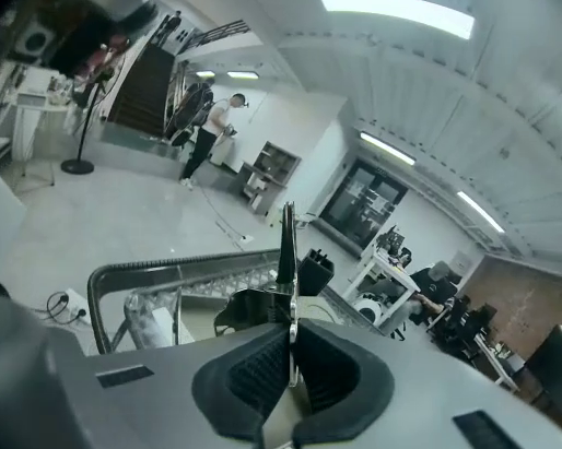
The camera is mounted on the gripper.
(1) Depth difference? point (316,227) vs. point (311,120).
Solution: About 2.06 metres
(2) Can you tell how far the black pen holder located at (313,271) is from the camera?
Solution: About 0.39 metres
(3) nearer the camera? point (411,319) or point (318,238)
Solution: Point (411,319)
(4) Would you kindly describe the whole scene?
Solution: A gripper with black fingers points into a bright, tilted view of an indoor workspace with a pale floor and a white ceiling with strip lights. A person stands near a staircase on the left, while desks and equipment fill the right side. A basket-like object with a dark rim sits just beyond the gripper.
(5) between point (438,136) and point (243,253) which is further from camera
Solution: Point (438,136)
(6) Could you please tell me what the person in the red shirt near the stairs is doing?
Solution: The shirt is white; they're looking down at something in their hands.
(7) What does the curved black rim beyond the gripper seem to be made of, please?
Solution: It looks like woven wicker or plastic.
